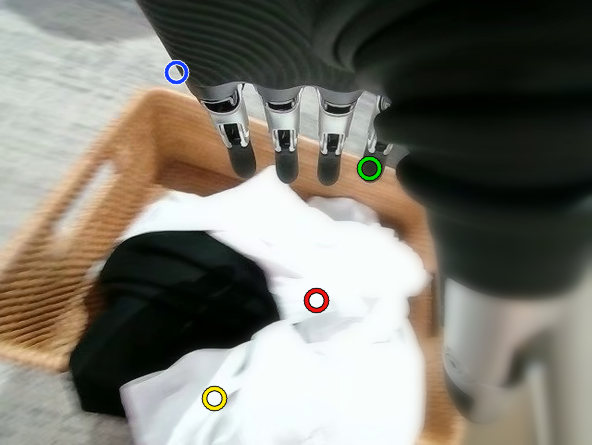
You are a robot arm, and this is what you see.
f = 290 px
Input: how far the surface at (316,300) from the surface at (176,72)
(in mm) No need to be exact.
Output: 690
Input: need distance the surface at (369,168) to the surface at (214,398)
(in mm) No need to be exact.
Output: 159
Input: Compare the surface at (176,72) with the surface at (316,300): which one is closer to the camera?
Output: surface at (316,300)
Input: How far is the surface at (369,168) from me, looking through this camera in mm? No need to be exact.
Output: 152
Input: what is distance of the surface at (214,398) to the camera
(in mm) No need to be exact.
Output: 173
